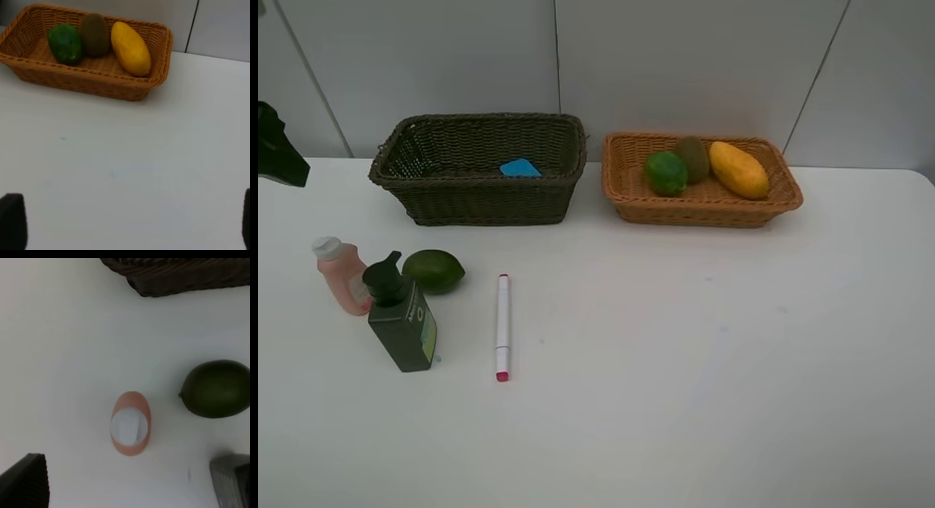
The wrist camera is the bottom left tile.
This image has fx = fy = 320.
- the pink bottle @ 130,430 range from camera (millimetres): 224
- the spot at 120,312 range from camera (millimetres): 368
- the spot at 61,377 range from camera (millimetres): 357
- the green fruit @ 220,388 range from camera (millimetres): 290
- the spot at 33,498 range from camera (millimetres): 102
